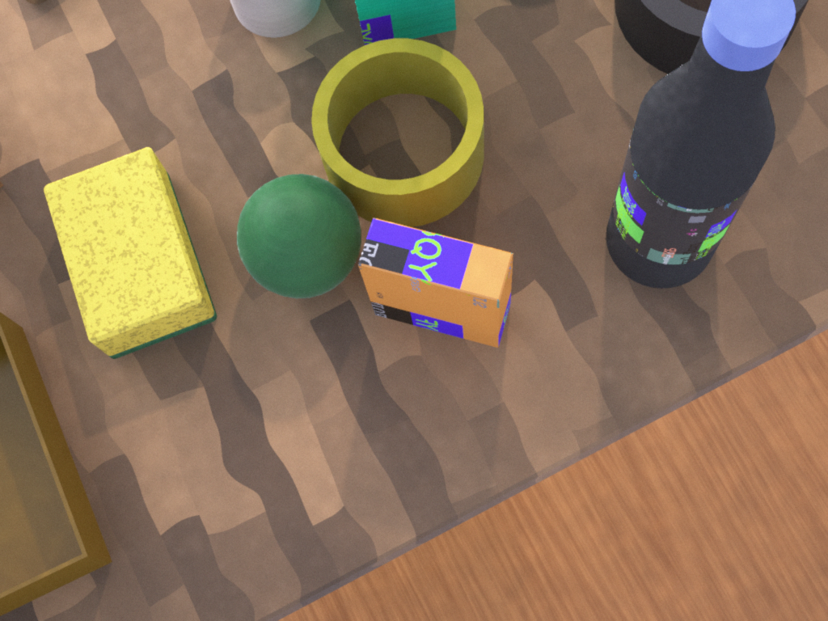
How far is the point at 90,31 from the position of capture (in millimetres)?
687

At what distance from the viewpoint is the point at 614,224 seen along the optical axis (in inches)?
23.27

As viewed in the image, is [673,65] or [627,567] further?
[627,567]

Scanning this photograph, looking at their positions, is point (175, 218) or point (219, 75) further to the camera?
point (219, 75)

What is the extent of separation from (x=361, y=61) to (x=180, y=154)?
0.125m

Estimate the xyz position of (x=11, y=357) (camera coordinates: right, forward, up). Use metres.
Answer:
(-0.211, 0.589, -0.025)

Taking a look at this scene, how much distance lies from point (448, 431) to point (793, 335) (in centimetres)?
19.3

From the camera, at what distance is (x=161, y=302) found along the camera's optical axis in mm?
593

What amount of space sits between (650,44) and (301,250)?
0.776ft

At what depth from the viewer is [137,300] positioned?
59.4 centimetres

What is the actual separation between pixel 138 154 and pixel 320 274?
0.425ft

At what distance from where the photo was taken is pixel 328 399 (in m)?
0.610

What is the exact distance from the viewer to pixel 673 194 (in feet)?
1.634

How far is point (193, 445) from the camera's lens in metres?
0.607

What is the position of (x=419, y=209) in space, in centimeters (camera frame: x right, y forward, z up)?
(0.3, 61.2, 5.5)

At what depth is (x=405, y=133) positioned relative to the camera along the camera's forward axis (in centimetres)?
65.3

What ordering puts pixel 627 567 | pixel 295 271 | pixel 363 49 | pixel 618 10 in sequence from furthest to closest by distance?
pixel 627 567 → pixel 618 10 → pixel 363 49 → pixel 295 271
